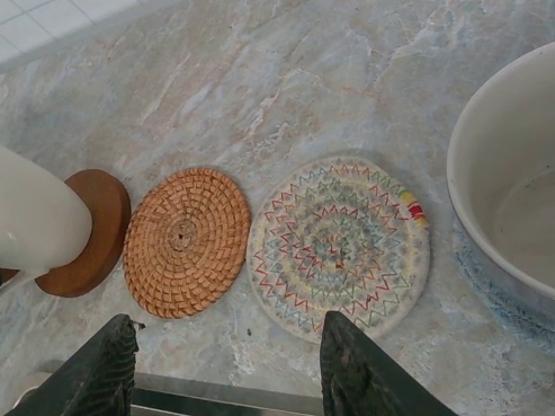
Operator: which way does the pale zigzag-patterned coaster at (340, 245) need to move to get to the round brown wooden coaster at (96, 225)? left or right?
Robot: Left
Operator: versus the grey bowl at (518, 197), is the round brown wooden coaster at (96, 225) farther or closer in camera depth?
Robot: Farther
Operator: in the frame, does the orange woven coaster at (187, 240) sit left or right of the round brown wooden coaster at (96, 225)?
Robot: Right
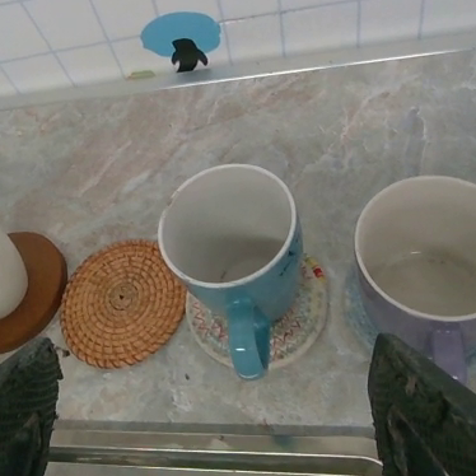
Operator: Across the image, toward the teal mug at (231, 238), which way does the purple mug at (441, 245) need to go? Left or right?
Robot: Left
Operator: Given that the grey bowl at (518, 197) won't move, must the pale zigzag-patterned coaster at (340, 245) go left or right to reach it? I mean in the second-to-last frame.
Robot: Right
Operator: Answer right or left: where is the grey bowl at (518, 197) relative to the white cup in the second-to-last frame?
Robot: Right
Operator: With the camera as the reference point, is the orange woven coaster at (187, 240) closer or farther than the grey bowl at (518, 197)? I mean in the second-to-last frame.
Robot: Farther
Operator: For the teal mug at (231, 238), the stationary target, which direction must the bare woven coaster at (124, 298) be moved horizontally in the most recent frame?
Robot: Right
